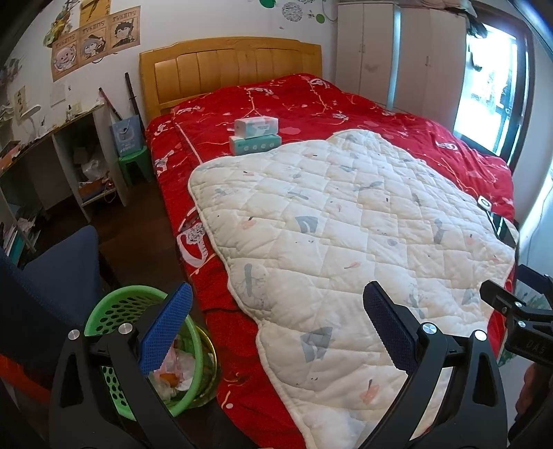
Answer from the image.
camera depth of the spot at pixel (230,65)	55 in.
direct distance the spot at pixel (397,165)–the spot at pixel (277,292)	24 in.
point-to-point distance the spot at pixel (323,211)–the spot at pixel (230,65)	68 in.
